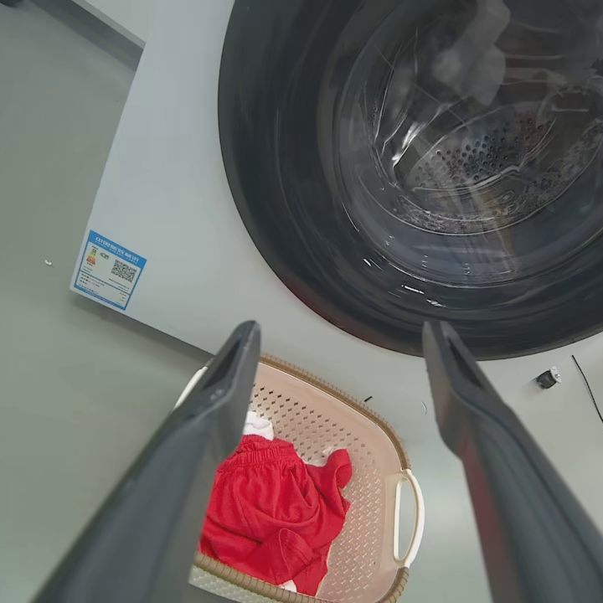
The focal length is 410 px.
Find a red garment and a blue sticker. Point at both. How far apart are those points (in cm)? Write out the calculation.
Red garment: pixel (266, 512), depth ≈ 46.1 cm
Blue sticker: pixel (107, 270), depth ≈ 50.1 cm
Offset across the image ≈ 34.9 cm
Depth offset = 50.1 − 46.1 = 4.0 cm
Total distance = √(offset across the image² + depth offset²) = √(34.9² + 4.0²) = 35.1 cm
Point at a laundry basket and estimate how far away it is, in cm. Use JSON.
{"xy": [375, 469], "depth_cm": 54.1}
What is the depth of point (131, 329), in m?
0.578
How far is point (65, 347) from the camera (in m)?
0.508
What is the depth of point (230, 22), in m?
0.306
